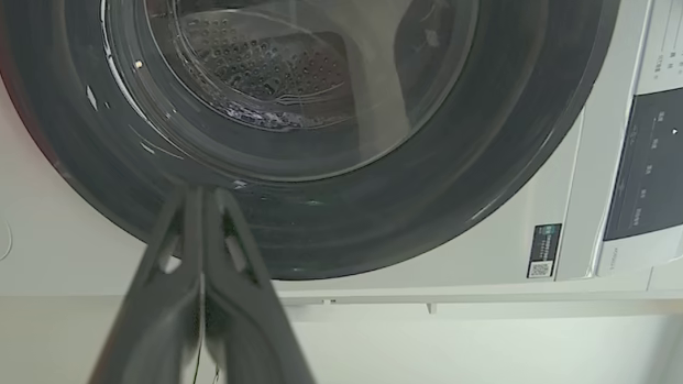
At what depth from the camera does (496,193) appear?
17.94 inches

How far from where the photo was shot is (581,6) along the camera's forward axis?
14.69 inches

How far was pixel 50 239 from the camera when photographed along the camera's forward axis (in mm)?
492

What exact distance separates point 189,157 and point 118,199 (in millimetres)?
78

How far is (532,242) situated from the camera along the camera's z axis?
539 millimetres

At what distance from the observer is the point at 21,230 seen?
484mm

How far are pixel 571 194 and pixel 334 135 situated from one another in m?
0.204

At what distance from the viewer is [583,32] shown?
1.249 ft

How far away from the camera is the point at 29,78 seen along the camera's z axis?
0.371 metres

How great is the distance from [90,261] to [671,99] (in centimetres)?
52.5

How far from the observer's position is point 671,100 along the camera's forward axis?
47.6cm

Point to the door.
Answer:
(298, 2)

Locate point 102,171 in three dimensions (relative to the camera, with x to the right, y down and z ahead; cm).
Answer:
(-20.1, -1.5, 43.1)

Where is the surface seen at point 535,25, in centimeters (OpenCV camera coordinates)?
(12.9, -11.3, 39.5)

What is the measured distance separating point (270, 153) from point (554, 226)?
258 millimetres
